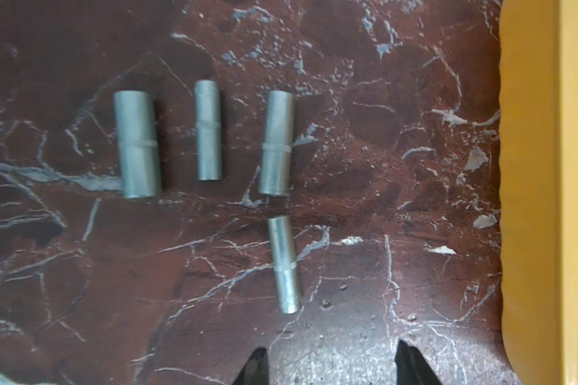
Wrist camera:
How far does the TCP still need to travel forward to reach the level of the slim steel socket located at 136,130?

85 mm.

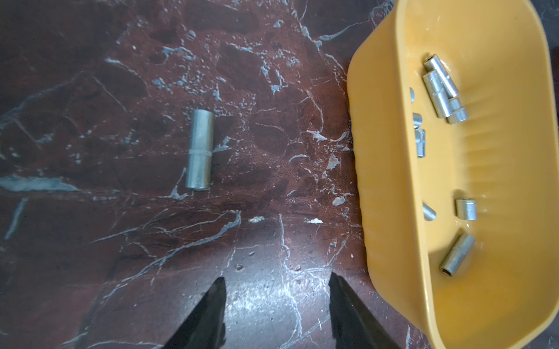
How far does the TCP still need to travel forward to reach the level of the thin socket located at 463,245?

87 mm.

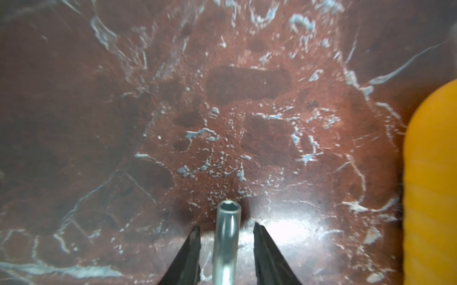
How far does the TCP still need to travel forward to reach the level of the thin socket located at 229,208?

6 mm.

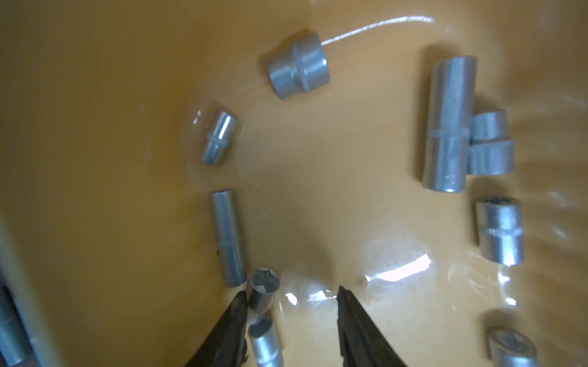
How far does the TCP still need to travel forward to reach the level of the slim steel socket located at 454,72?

25 mm.

